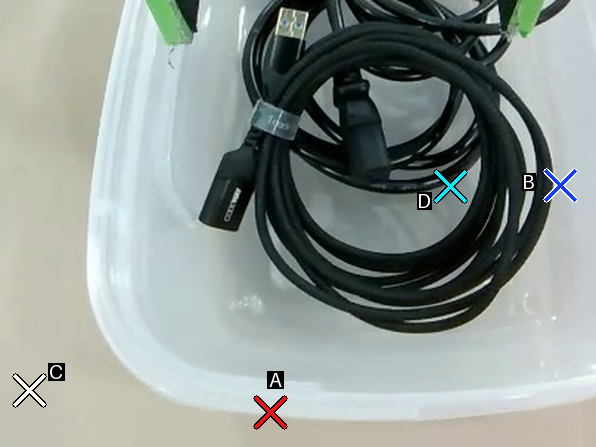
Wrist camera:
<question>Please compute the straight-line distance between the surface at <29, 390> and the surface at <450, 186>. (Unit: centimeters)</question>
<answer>approximately 23.6 centimetres</answer>
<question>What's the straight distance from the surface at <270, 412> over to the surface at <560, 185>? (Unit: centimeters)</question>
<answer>approximately 19.0 centimetres</answer>
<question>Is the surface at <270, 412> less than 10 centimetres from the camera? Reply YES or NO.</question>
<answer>NO</answer>
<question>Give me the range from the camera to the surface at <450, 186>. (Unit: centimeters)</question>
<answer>approximately 26.2 centimetres</answer>
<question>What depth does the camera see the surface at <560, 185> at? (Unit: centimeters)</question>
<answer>approximately 24.6 centimetres</answer>
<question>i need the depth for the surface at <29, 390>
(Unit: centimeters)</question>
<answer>approximately 23.6 centimetres</answer>
